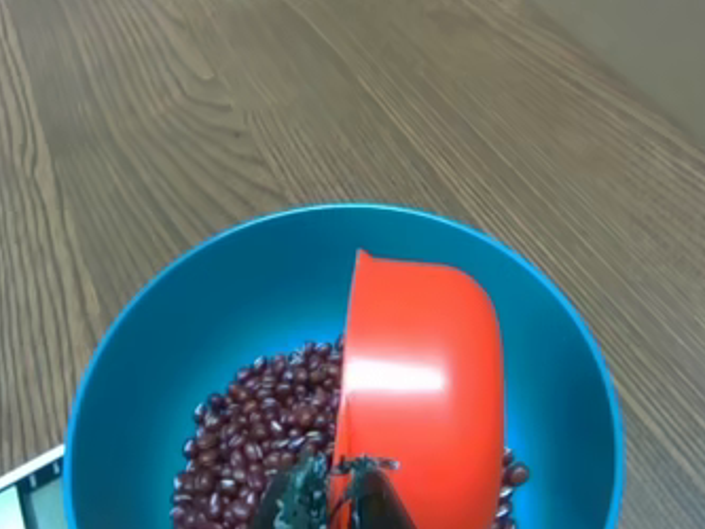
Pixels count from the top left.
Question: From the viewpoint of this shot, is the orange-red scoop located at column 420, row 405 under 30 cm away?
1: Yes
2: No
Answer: 1

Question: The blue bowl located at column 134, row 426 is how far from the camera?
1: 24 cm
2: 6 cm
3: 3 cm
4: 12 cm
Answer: 1

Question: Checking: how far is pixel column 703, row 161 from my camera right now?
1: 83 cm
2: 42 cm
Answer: 2

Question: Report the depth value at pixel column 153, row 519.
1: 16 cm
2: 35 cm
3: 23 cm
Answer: 3

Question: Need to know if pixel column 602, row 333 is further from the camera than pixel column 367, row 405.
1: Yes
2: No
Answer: 1

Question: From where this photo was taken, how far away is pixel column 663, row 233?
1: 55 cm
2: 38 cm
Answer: 2

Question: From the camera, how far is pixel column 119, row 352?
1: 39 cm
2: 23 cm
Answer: 2

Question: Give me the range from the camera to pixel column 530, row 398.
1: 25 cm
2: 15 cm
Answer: 1

